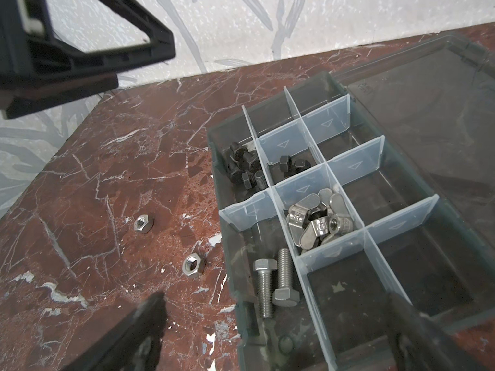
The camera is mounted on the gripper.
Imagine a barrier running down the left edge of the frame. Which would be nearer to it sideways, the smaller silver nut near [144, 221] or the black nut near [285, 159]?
the smaller silver nut
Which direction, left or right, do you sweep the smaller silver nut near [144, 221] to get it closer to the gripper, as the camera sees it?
right
